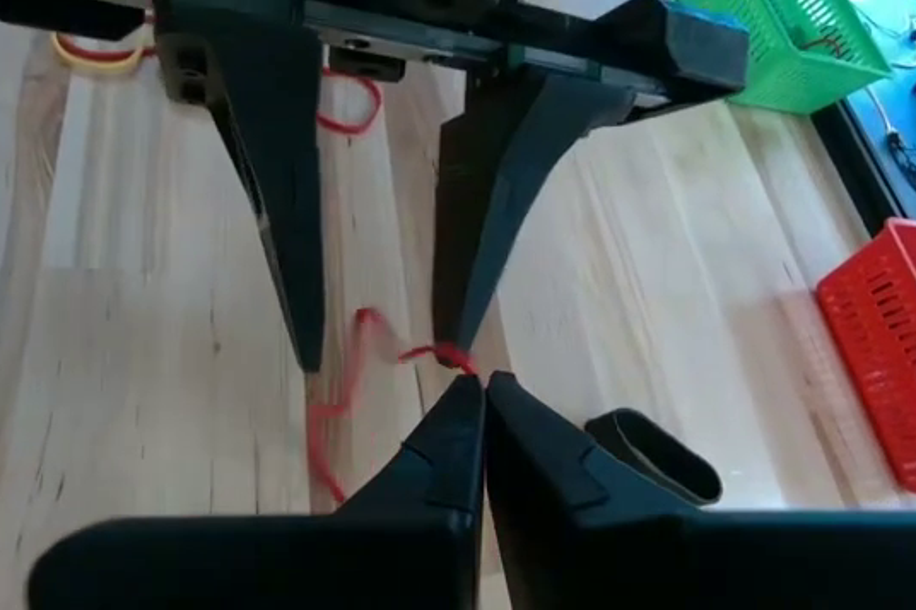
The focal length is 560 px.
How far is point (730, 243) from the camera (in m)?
0.332
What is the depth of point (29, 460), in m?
0.163
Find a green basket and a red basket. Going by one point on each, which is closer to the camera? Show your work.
Green basket: at (810, 26), depth: about 43.4 cm
Red basket: at (894, 296), depth: about 29.5 cm
Compare the depths: 29.5 < 43.4
Closer to the camera: red basket
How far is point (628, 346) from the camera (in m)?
0.269
